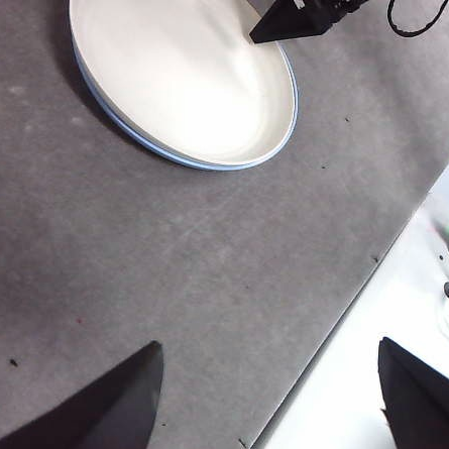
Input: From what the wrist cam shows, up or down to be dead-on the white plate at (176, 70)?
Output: up
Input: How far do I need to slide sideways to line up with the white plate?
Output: 8.5 centimeters to the left
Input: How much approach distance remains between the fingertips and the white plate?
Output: ~32.3 centimeters
